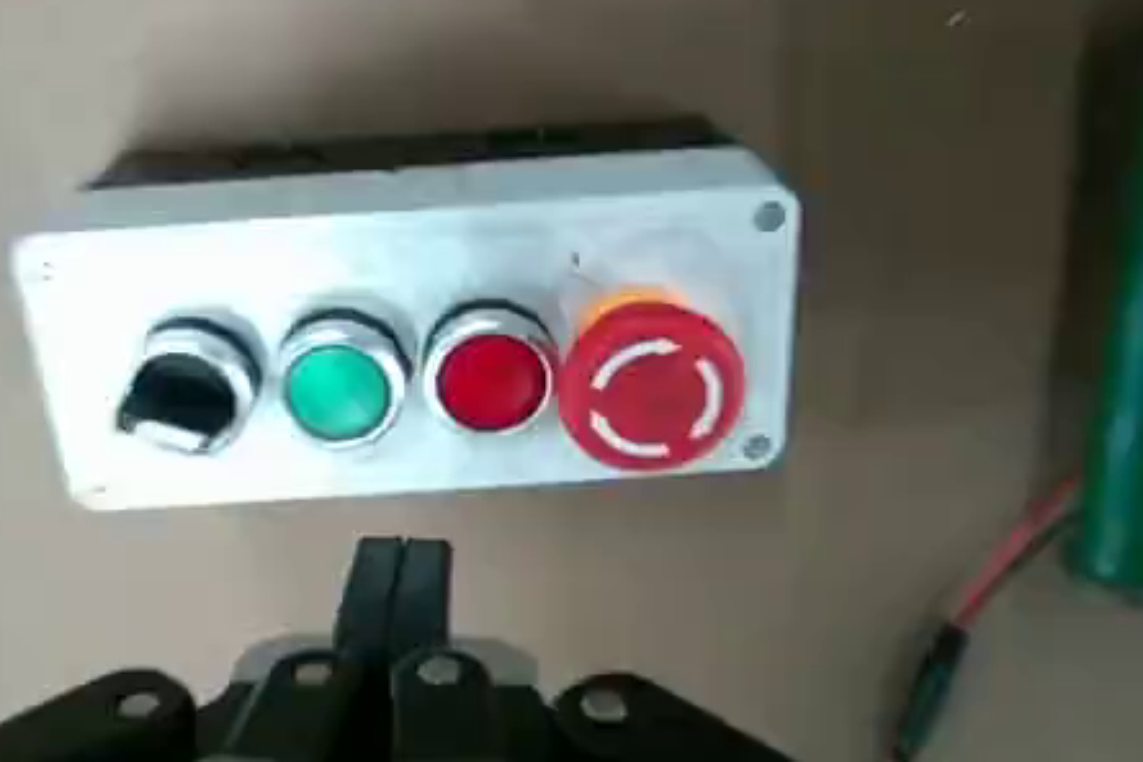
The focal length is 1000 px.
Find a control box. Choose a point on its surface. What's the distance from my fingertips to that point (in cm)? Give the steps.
Where the fingertips would meet: at (407, 590), depth: about 15.6 cm
Control box: at (544, 305), depth: about 22.0 cm
Forward = object depth - fingertip depth = 22.0 - 15.6 = 6.4 cm
Right of the fingertips: about 2.7 cm
Down from the fingertips: about -4.2 cm
Straight-line distance = sqrt(forward^2 + right^2 + down^2) = sqrt(6.4^2 + 2.7^2 + (-4.2)^2) = 8.1 cm
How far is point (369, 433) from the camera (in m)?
0.22
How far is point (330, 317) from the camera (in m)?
0.22
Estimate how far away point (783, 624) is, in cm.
33.6
